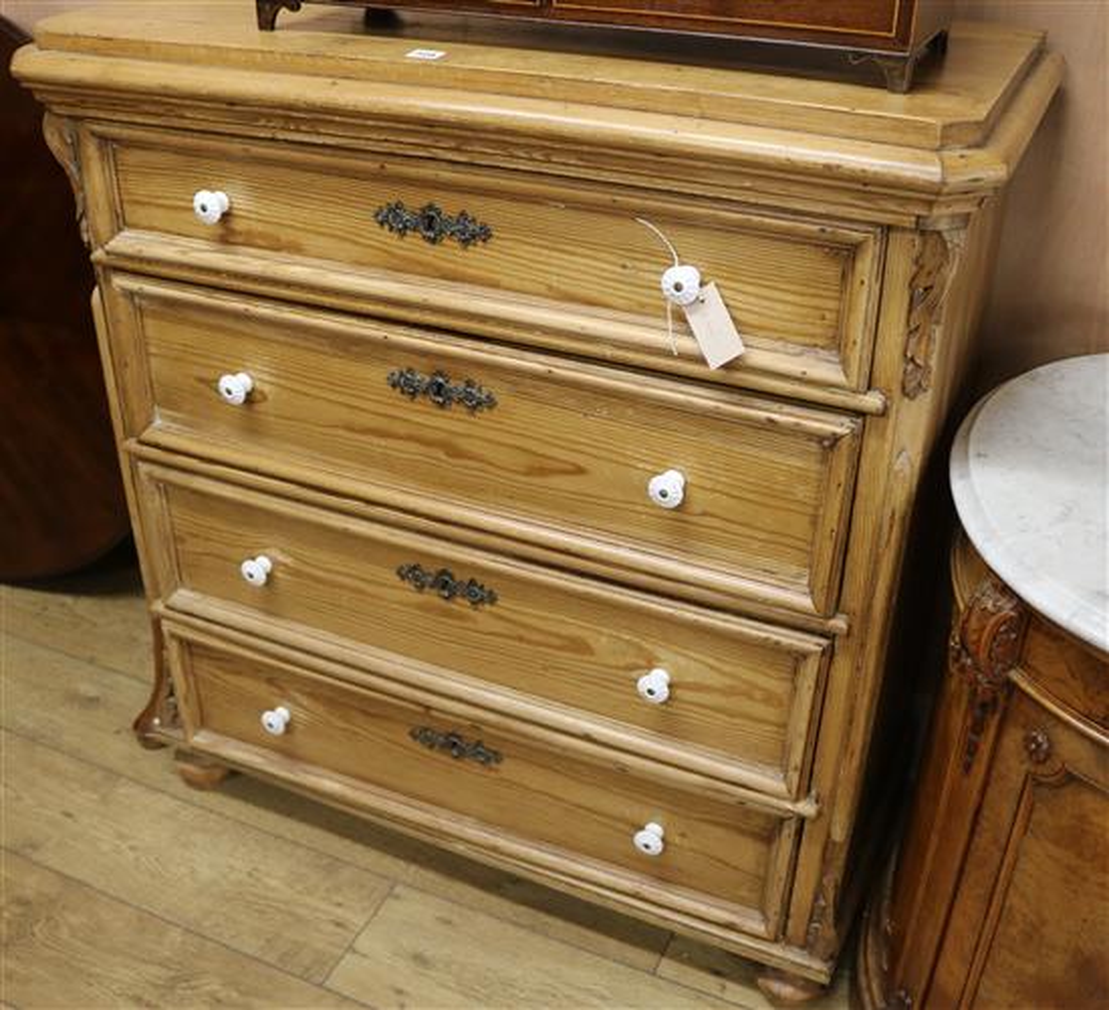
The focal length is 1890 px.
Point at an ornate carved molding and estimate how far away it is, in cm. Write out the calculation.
Position in the image: (987, 654)
Edges: (968, 771), (997, 579)
Size in pixels = sqrt((997 - 968)**2 + (771 - 579)**2) = 194 px
True size ~ 21.5 cm
Depth = focal length * true size / size in pixels = 1890 * 21.5 / 194 = 209.5 cm
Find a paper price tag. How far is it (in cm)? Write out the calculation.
Position in the image: (714, 327)
Edges: (702, 289), (726, 363)
Size in pixels = sqrt((726 - 702)**2 + (363 - 289)**2) = 78 px
True size ~ 8.7 cm
Depth = focal length * true size / size in pixels = 1890 * 8.7 / 78 = 210.8 cm
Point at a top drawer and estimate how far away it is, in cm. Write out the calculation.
Position in the image: (511, 253)
Edges: (117, 186), (868, 313)
Size in pixels = sqrt((868 - 117)**2 + (313 - 186)**2) = 762 px
True size ~ 88.2 cm
Depth = focal length * true size / size in pixels = 1890 * 88.2 / 762 = 218.8 cm
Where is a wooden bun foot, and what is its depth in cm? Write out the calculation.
Position in the image: (789, 986)
Edges: (757, 980), (823, 992)
Size in pixels = sqrt((823 - 757)**2 + (992 - 980)**2) = 67 px
True size ~ 9.2 cm
Depth = focal length * true size / size in pixels = 1890 * 9.2 / 67 = 259.5 cm
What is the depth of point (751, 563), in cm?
224.6
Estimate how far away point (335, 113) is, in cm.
216.2
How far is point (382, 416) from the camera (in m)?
2.389
